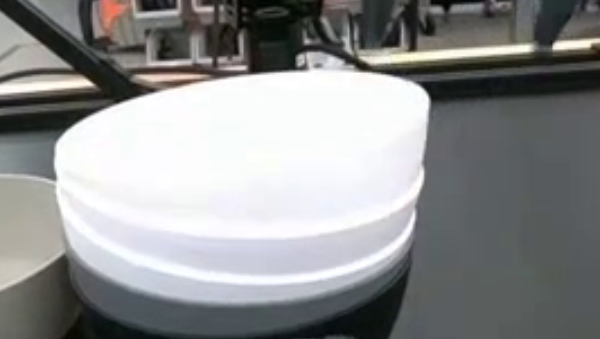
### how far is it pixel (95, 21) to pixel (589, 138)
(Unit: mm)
~3350 mm

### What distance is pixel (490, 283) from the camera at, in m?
~0.405 m

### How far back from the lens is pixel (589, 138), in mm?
~590 mm

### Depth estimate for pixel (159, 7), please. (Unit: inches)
~92.3 in

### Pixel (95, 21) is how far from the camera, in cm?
~362.5 cm

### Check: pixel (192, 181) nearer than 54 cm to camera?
yes

